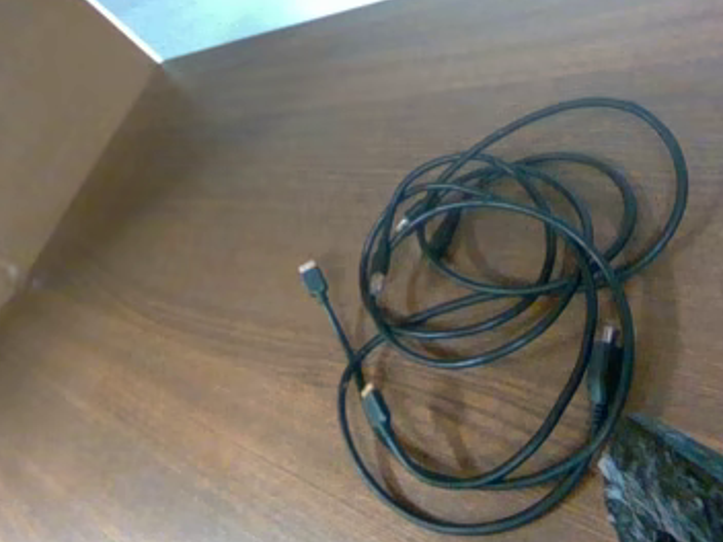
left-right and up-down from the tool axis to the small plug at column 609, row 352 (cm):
16.4 right, 14.0 down
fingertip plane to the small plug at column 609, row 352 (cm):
21.2
